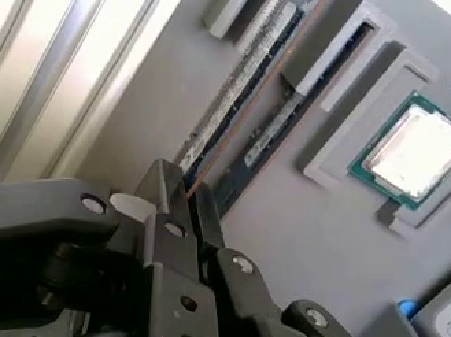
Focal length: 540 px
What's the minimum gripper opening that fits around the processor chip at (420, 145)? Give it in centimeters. 3.6cm
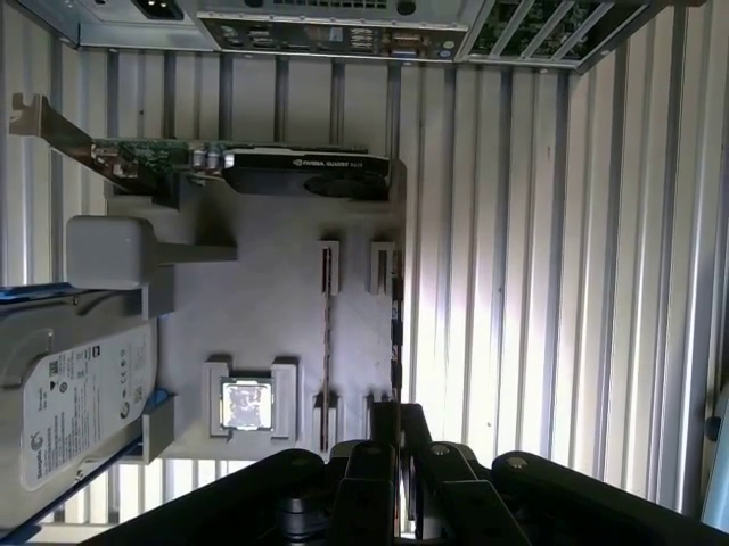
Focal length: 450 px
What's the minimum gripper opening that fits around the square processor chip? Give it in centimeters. 3.4cm
